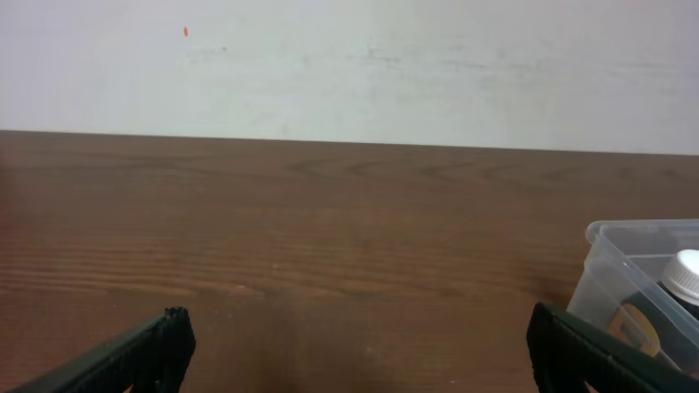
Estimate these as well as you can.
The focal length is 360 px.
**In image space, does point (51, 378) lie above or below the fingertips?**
Below

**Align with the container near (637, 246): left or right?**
Right

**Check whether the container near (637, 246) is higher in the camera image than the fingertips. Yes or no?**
Yes

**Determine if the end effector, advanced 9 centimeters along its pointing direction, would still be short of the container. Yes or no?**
Yes

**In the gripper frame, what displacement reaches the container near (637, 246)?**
Right by 22.6 centimeters, down by 8.5 centimeters, forward by 16.3 centimeters

